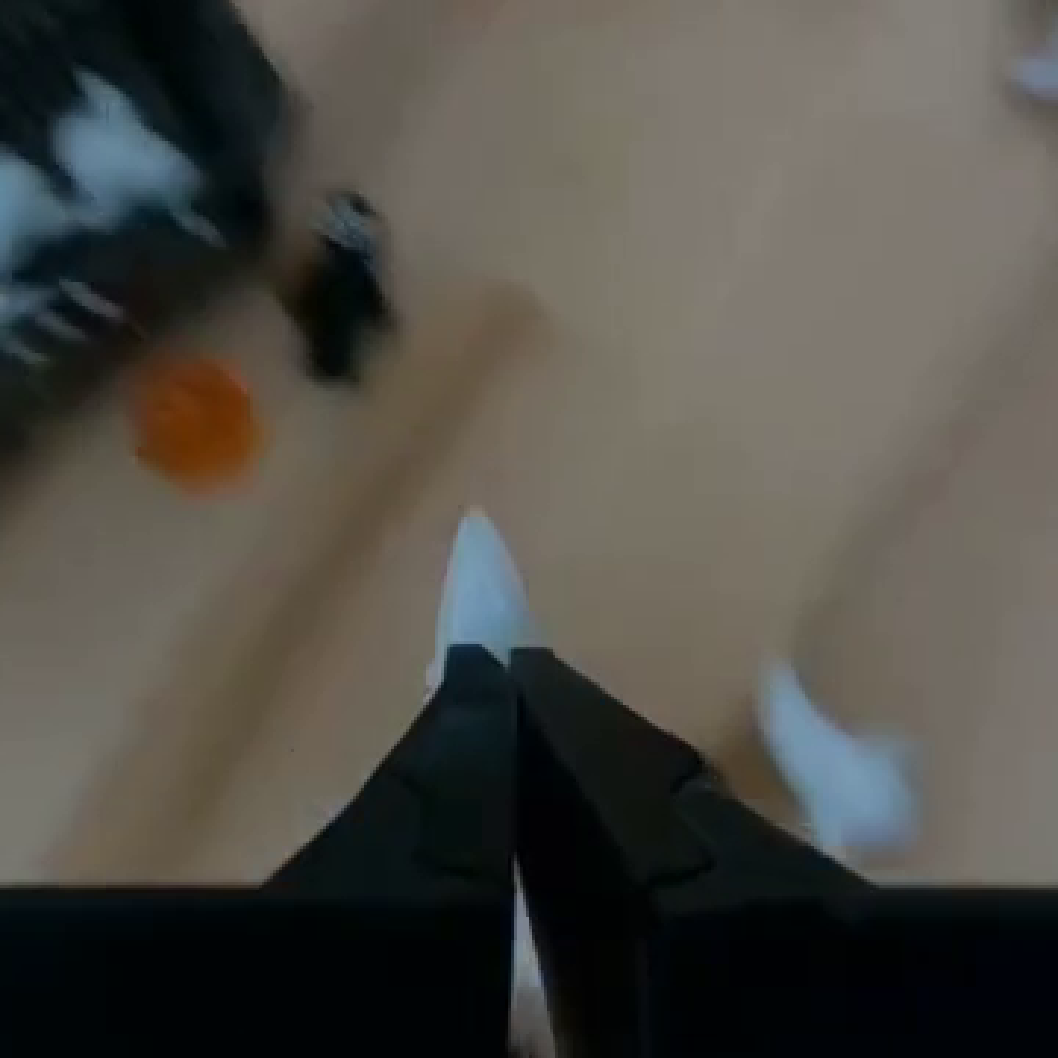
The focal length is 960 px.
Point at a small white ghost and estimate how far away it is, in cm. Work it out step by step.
Pixel: (841, 768)
Endpoints: (788, 781), (877, 736)
Span in the image = sqrt((877 - 788)**2 + (781 - 736)**2) = 100 px
True span ~ 1.8 cm
Depth = focal length * true span / span in the image = 960 * 1.8 / 100 = 17.3 cm
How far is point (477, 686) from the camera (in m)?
0.09
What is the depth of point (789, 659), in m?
0.17
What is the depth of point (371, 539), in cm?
18.0
